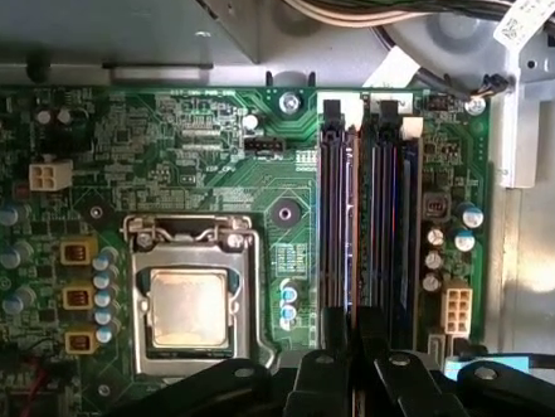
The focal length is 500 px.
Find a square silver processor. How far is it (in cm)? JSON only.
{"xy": [188, 296], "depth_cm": 19.7}
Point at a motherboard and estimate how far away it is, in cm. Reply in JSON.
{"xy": [115, 239], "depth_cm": 19.8}
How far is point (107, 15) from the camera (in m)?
0.103
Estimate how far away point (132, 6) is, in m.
0.094
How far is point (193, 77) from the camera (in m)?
0.195
